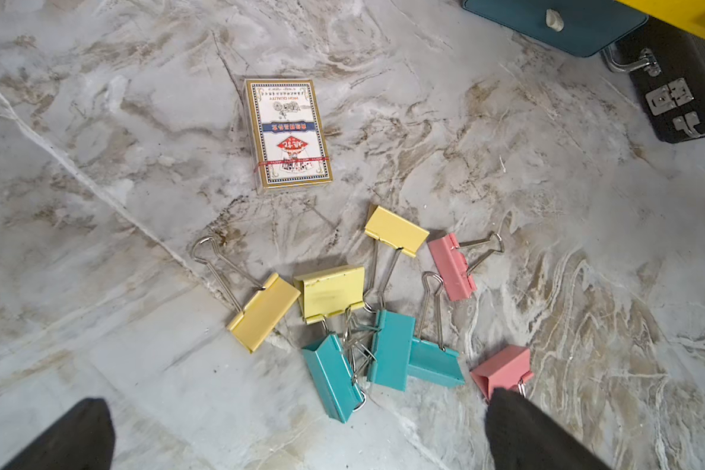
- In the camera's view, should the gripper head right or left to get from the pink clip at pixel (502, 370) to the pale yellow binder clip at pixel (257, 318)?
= left
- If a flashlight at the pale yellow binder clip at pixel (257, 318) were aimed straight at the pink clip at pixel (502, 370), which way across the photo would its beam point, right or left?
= right
